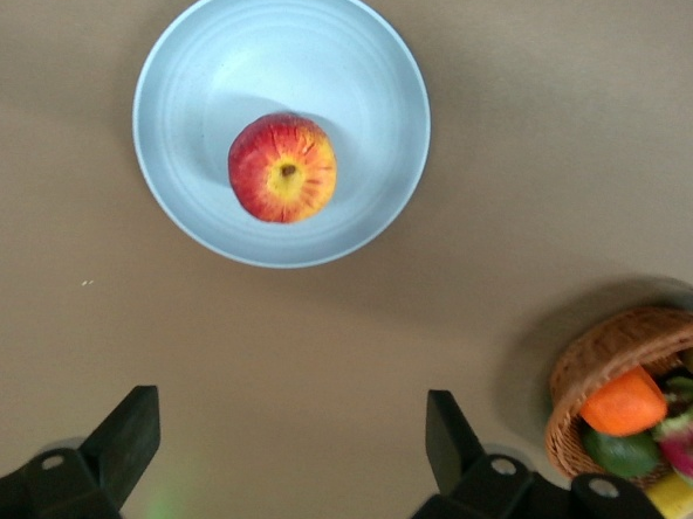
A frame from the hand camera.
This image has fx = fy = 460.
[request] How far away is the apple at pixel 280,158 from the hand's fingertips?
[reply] 6.3 in
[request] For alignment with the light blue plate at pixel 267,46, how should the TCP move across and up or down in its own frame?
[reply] left by 1.0 in, up by 7.1 in
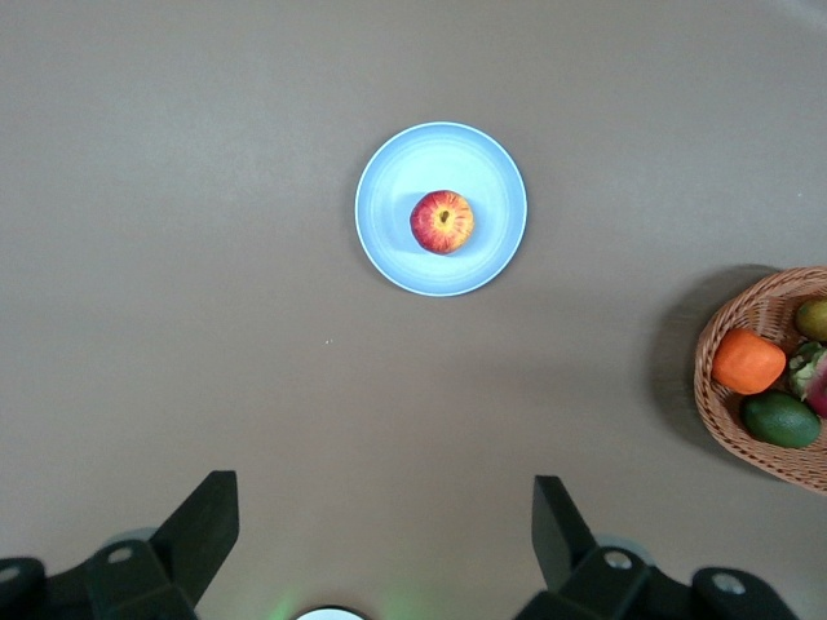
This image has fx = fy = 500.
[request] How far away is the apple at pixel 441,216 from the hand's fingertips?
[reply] 16.4 in
